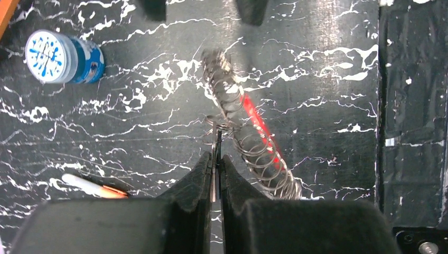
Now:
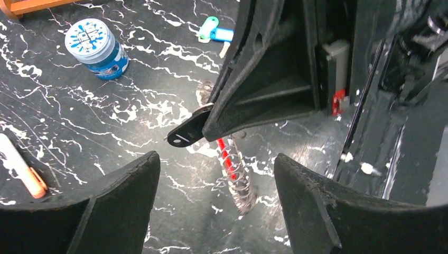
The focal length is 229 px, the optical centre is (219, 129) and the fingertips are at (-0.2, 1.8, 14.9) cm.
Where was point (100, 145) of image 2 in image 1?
[137, 140]
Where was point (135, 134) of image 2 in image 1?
[156, 113]
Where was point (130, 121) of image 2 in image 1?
[144, 105]
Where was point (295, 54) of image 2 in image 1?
out of view
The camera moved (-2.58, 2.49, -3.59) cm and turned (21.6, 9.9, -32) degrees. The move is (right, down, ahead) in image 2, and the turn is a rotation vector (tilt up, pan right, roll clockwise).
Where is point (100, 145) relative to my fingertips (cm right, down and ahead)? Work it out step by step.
Same point in image 1: (137, 140)
Lens distortion: small
With the camera's turn undone = (137, 140) rotated by (-21.6, -9.9, 32) degrees = (67, 166)
Parallax in x = 67 - 100 = -33 px
Pixels from centre = 67 - 219 = -152 px
Depth = (focal length * move right - pixels from centre * move ahead) / parallax = (229 * (-2.58) - (-152) * (-3.59)) / (-33) = (-590.82 - 545.68) / (-33) = -1136.5 / (-33) = 34.4 cm
Right of the camera: about -18.0 cm
Down from the camera: about 2.5 cm
Offset = (right, down, depth) - fingertips = (-18.0, 2.5, 34.4) - (-0.2, 1.8, 14.9) = (-17.8, 0.7, 19.5) cm
Is that point where the fingertips would close? no
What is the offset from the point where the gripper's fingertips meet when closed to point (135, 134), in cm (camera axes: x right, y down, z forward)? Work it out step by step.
Same point in image 1: (156, 113)
Lens distortion: small
With the camera's turn undone = (156, 113) rotated by (-21.6, -9.9, 32) degrees = (106, 153)
Parallax in x = 106 - 135 = -29 px
Pixels from centre = 106 - 219 = -113 px
Depth = (focal length * move right - pixels from centre * move ahead) / parallax = (229 * (-2.58) - (-113) * (-3.59)) / (-29) = (-590.82 - 405.67) / (-29) = -996.49 / (-29) = 34.4 cm
Right of the camera = (x - centre x) * depth / focal length = (135 - 219) * 34.4 / 229 = -12.6 cm
Down from the camera = (y - centre y) * depth / focal length = (134 - 129) * 34.4 / 229 = 0.8 cm
Offset = (right, down, depth) - fingertips = (-12.6, 0.8, 34.4) - (-0.2, 1.8, 14.9) = (-12.4, -1.0, 19.5) cm
Is that point where the fingertips would close? no
